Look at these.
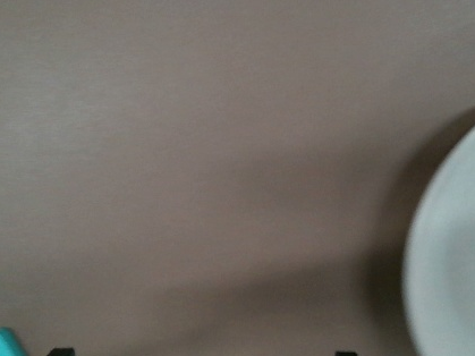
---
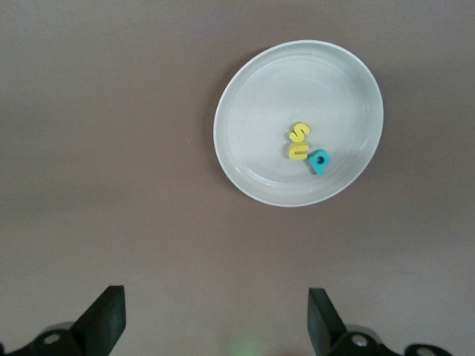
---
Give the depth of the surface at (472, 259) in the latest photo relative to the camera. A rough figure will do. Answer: Around 50 centimeters
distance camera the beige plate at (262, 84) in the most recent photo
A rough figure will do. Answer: Around 35 centimeters
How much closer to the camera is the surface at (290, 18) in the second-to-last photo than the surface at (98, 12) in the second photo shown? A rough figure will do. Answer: 9 centimeters
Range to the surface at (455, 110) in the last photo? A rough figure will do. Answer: Around 38 centimeters
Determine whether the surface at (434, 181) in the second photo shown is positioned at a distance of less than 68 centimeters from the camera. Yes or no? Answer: Yes
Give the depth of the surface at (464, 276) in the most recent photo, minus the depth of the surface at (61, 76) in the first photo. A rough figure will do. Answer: 28 centimeters
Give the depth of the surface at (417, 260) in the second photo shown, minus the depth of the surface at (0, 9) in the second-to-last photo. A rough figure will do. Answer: 26 centimeters
